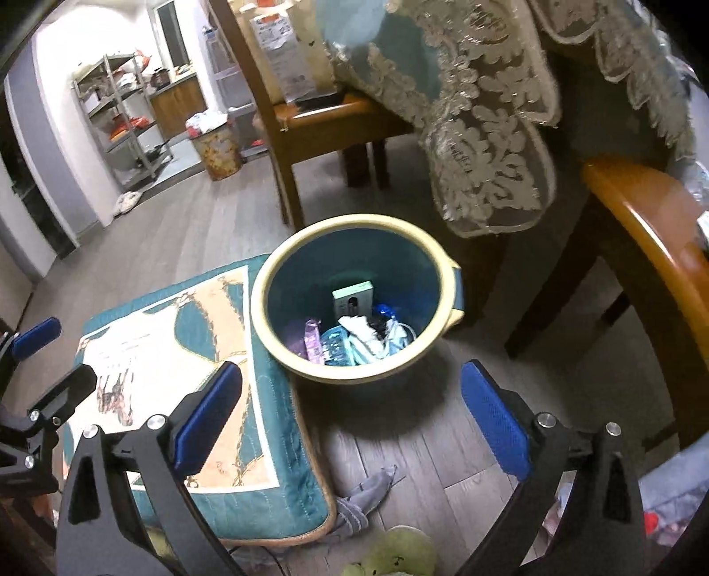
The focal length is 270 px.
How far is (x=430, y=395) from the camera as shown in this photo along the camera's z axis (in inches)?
19.02

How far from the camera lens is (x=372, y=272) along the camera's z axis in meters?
0.484

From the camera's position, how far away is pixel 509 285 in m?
0.614

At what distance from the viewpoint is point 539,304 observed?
14.64 inches

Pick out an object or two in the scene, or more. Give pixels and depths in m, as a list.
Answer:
- grey cloth [368, 496]: 0.307 m
- pale green box [353, 300]: 0.502 m
- purple packet [313, 339]: 0.474 m

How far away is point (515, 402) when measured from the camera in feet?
0.245

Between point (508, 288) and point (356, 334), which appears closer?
point (356, 334)

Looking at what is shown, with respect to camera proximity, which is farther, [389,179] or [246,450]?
[389,179]

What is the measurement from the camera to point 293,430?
28.8cm

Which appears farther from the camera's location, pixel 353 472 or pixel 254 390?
pixel 353 472

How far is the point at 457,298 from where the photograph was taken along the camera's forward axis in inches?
11.86

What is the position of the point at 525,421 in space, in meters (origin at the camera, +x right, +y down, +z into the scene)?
(0.055, 0.041, 0.065)

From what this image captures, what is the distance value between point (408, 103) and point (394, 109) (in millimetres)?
37

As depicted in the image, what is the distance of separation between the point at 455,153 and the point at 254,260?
0.346 m

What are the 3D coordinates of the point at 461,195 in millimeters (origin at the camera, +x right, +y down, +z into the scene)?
(133, -115, 298)

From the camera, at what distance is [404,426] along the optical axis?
453mm

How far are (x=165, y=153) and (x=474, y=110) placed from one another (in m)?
2.732

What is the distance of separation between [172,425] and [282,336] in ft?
1.083
